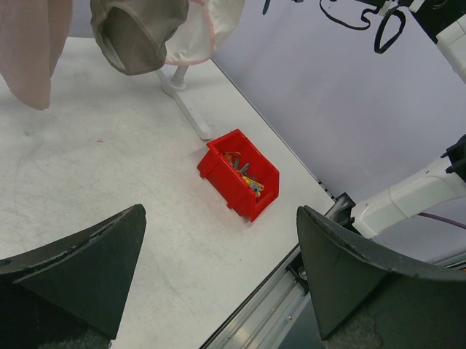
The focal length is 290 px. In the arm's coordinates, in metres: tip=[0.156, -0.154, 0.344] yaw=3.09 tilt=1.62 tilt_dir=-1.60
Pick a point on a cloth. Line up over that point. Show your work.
Cloth: at (26, 61)
Where the gripper would land: (96, 341)
Gap right in the picture ≈ -0.196 m
Gap up in the picture ≈ 0.249 m
Picture right, in the arm's axes = (cos(yaw), sin(yaw)) = (cos(3.09), sin(3.09)) = (-0.999, 0.052)
Picture up, in the arm's axes = (-sin(yaw), cos(yaw)) = (-0.052, -0.999)
Move = gap right · picture right + gap up · picture up = -0.196 · (-0.999, 0.052) + 0.249 · (-0.052, -0.999) = (0.183, -0.259) m
Goal = tip + move = (0.156, -0.154) + (0.183, -0.259) = (0.339, -0.413) m
Length of the move = √(0.183² + (-0.259)²) = 0.317 m
Lined up before the move (within 0.02 m)? 0.317 ≥ 0.02, so no
